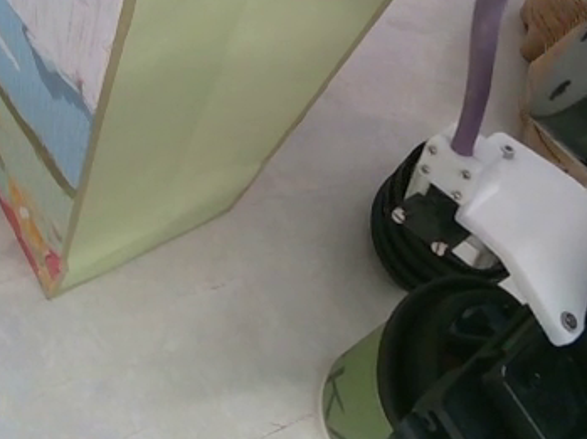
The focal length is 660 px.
1. which way to nudge the arm for the paper bag at pixel (x=234, y=39), left or right
left
2. Approach-axis distance from fingertips to the paper bag at pixel (x=234, y=39), please. [millimetres] Leave out the unit.
107
3. camera image wise should i go up or down to be aiming at the paper bag at pixel (x=234, y=39)
up
